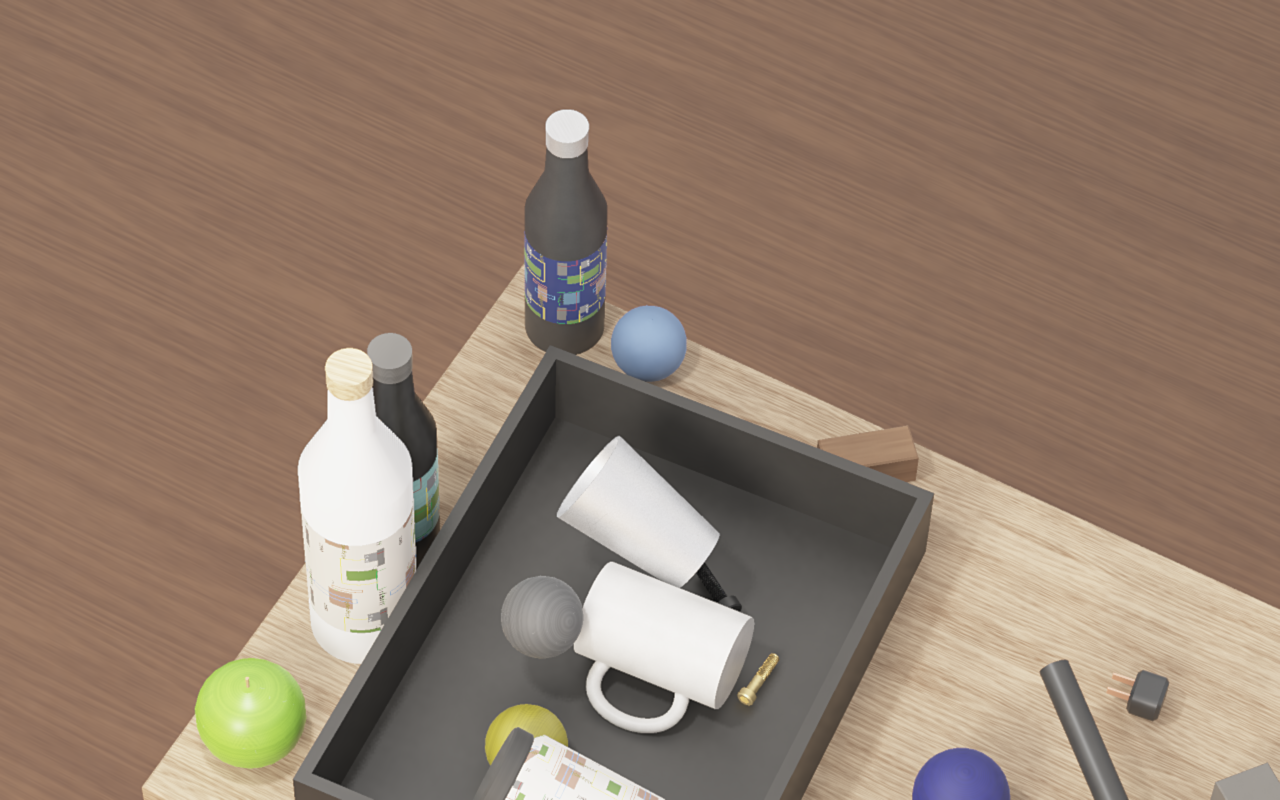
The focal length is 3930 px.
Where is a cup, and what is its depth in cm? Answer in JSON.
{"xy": [638, 515], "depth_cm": 271.5}
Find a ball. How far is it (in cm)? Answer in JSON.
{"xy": [648, 343], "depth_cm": 287.4}
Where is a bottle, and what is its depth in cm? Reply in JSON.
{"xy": [565, 243], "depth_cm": 281.8}
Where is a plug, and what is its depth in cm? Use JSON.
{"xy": [1143, 694], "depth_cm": 273.8}
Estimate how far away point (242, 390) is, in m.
4.056
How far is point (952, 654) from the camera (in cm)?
278.3
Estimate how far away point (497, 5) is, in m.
4.373
